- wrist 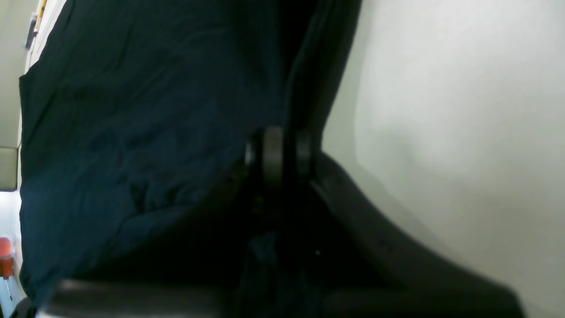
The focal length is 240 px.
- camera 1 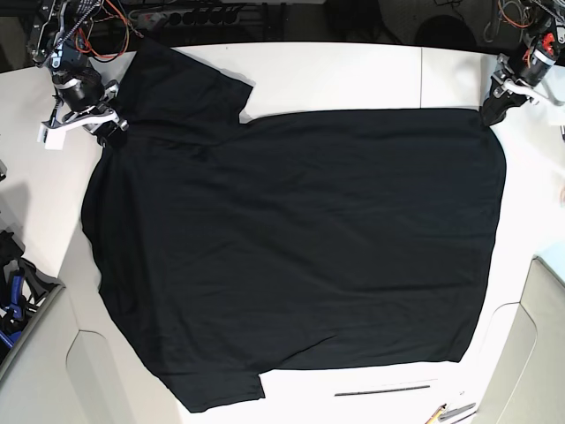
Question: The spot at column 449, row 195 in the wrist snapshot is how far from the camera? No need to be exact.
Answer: 0.09 metres

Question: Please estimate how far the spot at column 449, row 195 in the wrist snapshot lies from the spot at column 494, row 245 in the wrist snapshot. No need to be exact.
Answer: 0.02 metres

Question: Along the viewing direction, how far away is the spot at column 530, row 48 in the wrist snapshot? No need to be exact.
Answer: 0.08 metres

